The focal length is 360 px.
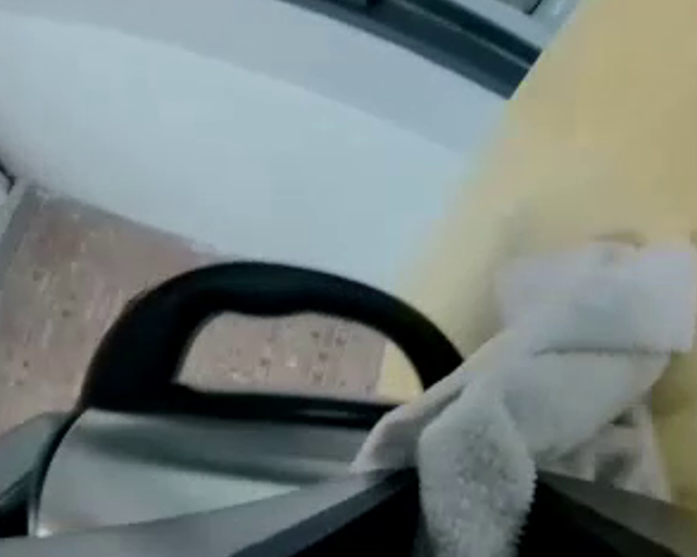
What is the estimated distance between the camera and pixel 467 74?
0.755 metres

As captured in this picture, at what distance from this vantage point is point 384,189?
35.56 inches

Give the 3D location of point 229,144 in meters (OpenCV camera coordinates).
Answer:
(-0.327, -0.353, 0.963)

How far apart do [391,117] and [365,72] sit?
0.442 feet

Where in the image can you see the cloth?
(569, 327)

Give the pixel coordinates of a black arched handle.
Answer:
(260, 308)

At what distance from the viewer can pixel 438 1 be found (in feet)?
2.648

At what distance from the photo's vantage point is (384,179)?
867mm

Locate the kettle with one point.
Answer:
(189,455)

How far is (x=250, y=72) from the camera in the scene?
705mm

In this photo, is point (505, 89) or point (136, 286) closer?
point (505, 89)

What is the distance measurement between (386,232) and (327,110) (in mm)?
449

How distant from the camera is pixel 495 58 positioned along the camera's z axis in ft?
2.490

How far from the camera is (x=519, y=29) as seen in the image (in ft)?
2.708

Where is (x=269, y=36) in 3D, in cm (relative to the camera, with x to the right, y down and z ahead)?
(-19.8, -52.4, 74.1)

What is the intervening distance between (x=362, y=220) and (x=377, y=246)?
0.149 m

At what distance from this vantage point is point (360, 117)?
713 mm

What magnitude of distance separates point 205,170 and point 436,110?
2.456 feet

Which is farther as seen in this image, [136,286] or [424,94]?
[136,286]
